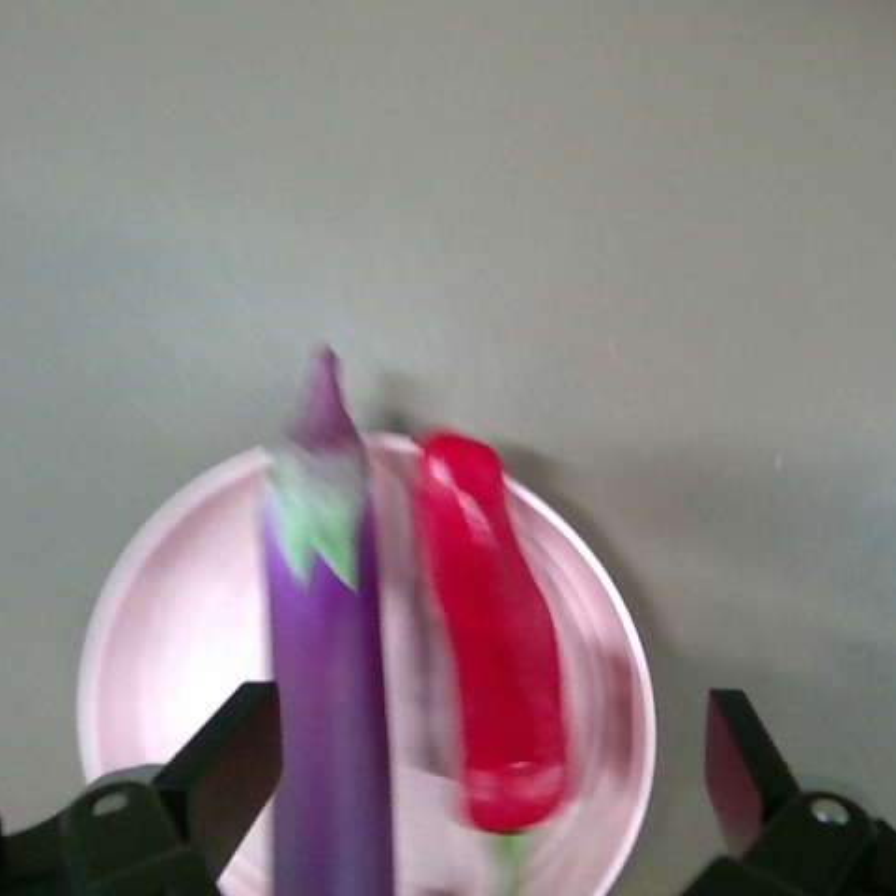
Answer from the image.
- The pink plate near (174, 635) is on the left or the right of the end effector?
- Left
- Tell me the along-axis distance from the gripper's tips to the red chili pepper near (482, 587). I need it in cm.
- 5 centimeters
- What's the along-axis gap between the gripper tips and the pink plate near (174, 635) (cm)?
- 10 centimeters
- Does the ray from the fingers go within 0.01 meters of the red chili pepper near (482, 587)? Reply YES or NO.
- NO
